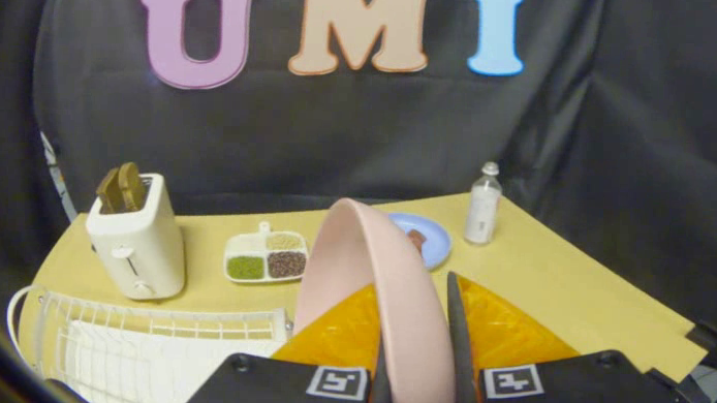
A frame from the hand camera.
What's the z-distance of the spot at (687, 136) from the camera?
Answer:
about 59.0 centimeters
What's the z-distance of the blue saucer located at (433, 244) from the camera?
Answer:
about 69.4 centimeters
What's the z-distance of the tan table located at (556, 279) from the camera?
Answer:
about 55.1 centimeters
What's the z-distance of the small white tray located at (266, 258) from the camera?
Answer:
about 64.4 centimeters
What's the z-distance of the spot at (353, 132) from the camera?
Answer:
about 91.1 centimeters
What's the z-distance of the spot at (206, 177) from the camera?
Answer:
about 90.2 centimeters
